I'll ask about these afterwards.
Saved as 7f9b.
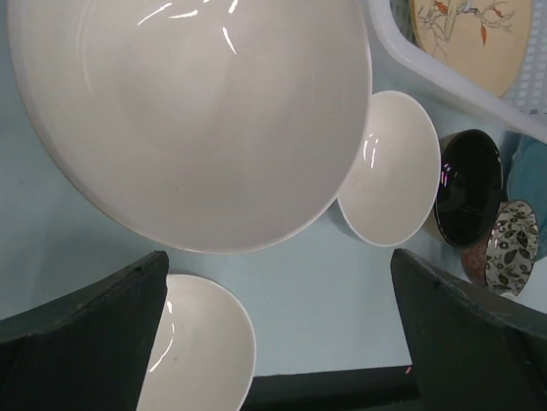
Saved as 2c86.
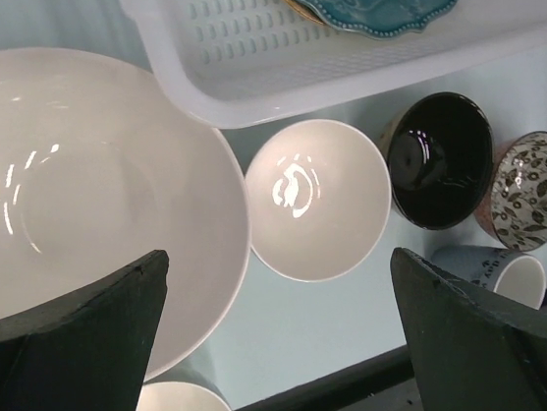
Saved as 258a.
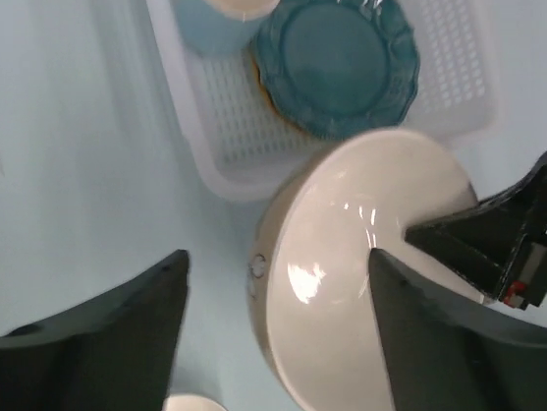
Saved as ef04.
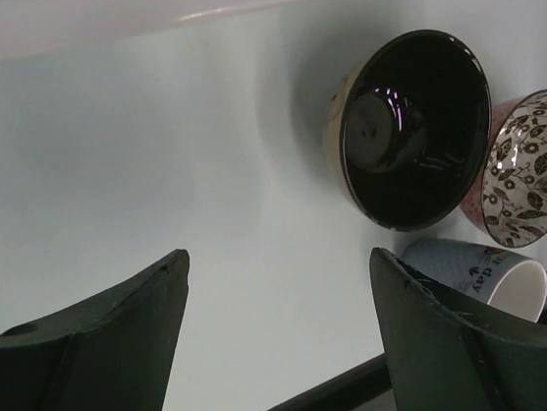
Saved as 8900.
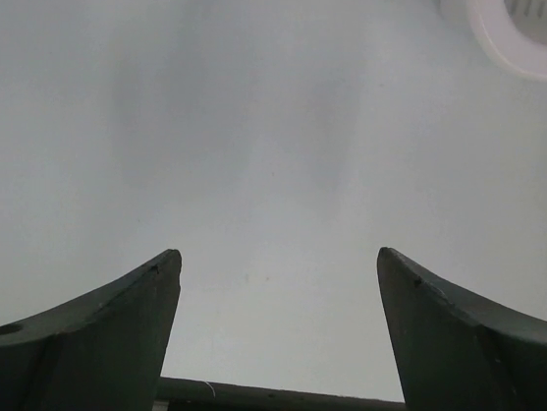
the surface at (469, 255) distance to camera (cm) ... 29.0
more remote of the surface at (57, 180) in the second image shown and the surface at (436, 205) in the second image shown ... surface at (436, 205) in the second image shown
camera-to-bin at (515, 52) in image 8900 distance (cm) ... 14.9
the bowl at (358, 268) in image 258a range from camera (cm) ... 26.9
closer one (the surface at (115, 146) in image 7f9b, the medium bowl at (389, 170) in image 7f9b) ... surface at (115, 146) in image 7f9b
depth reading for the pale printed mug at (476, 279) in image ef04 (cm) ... 24.3
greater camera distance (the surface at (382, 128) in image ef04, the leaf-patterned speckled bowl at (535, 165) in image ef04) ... leaf-patterned speckled bowl at (535, 165) in image ef04
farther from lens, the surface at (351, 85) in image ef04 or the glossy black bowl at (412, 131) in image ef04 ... glossy black bowl at (412, 131) in image ef04
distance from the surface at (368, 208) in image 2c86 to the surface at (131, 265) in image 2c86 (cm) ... 21.8
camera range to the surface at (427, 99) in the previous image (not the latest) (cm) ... 25.0
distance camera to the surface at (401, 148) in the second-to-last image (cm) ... 26.2
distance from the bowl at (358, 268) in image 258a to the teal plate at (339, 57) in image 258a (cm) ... 27.6
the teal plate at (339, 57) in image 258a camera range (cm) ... 44.1
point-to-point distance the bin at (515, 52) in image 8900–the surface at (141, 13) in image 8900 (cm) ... 19.5
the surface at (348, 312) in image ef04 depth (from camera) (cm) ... 30.2
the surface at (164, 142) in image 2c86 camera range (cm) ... 27.8
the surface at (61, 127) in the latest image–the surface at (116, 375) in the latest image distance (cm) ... 19.4
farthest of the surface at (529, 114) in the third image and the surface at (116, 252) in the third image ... surface at (529, 114) in the third image
